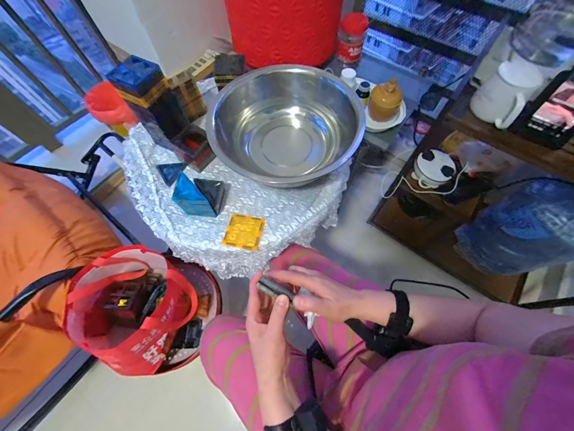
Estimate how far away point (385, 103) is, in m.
0.724
